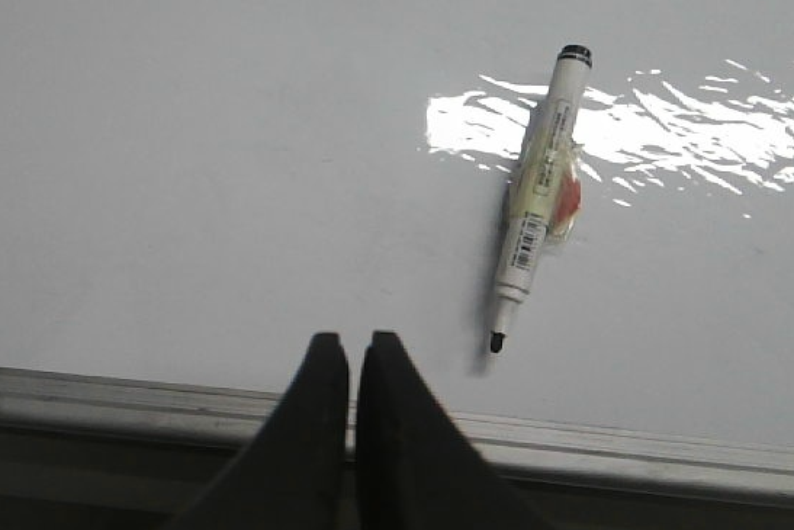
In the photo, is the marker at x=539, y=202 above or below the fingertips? In the photo, the marker at x=539, y=202 is above the fingertips.
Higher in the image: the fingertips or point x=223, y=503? The fingertips are higher in the image.
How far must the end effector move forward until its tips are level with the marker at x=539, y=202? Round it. It's 7 in.
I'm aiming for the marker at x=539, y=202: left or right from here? I'd say right.
